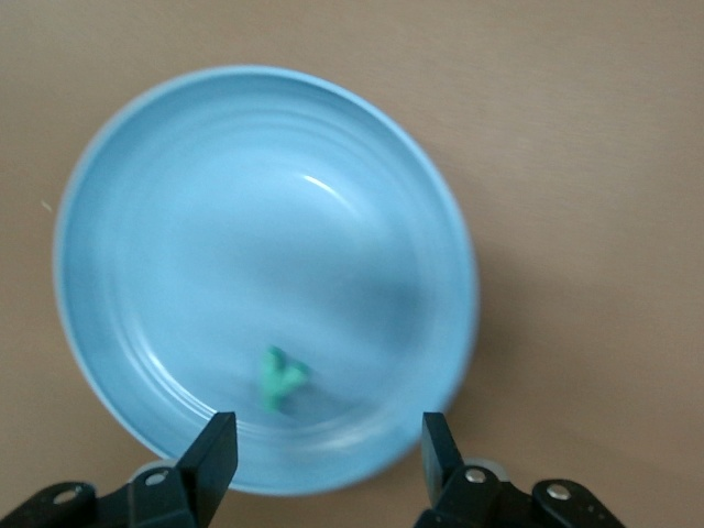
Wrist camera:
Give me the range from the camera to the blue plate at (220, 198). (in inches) 8.1in
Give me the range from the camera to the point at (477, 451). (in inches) 8.5in
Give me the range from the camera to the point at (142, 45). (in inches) 8.2in
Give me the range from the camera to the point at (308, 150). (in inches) 7.7in
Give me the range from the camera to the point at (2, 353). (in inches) 10.0in
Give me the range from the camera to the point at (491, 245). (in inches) 7.8in
